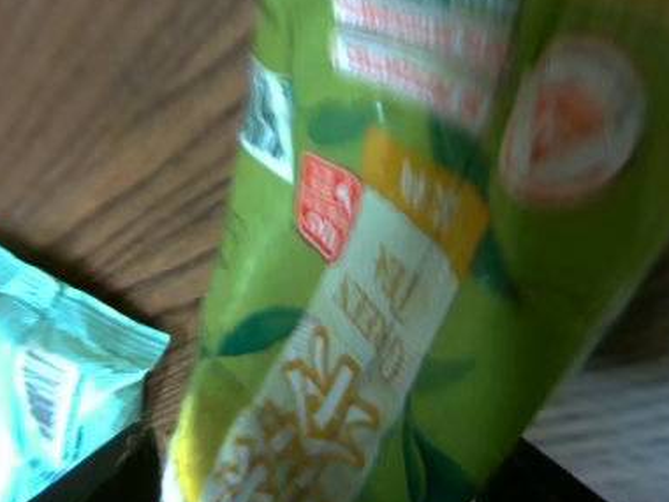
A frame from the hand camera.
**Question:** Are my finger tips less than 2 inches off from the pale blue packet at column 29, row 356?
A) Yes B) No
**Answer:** B)

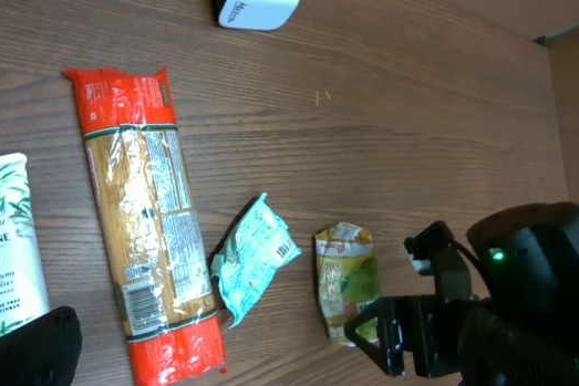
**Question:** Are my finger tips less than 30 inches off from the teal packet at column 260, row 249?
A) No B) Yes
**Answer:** B)

